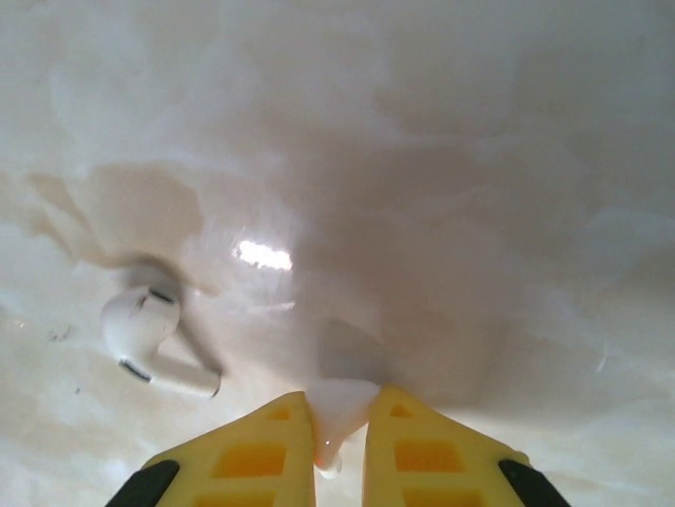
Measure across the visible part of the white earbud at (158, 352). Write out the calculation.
Physical size: about 2.6 cm
Opposite edges: (125, 292), (180, 391)
Apparent size = sqrt((180 - 125)^2 + (391 - 292)^2) = 113 px
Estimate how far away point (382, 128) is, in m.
0.07
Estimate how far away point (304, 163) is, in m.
0.07
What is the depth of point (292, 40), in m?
0.06
